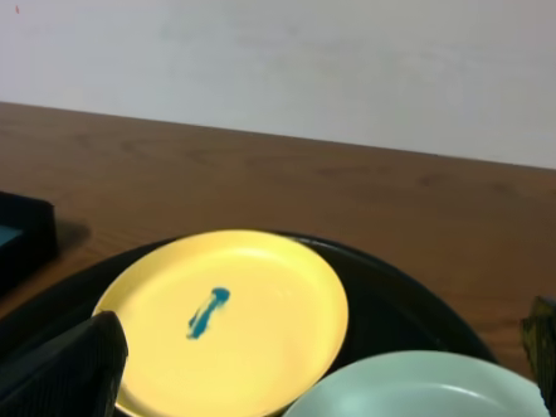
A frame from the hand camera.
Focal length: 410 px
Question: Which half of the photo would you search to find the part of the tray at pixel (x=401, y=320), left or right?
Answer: right

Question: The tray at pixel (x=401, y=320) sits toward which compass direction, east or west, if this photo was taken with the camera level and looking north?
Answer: east

